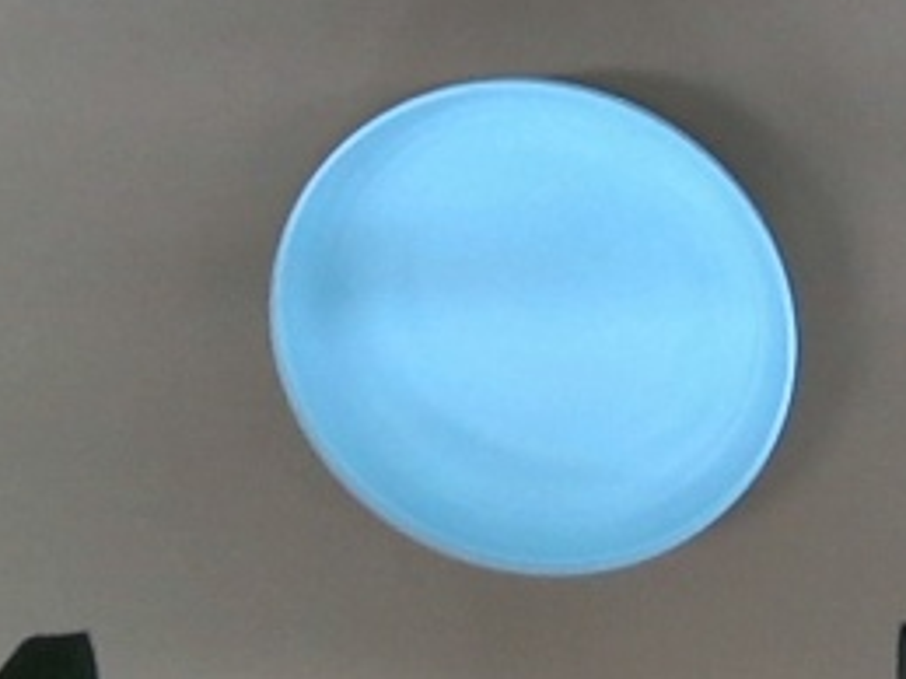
What does the blue plate located at 529,302 measure across in centimetres?
Answer:
Roughly 19.5 cm.
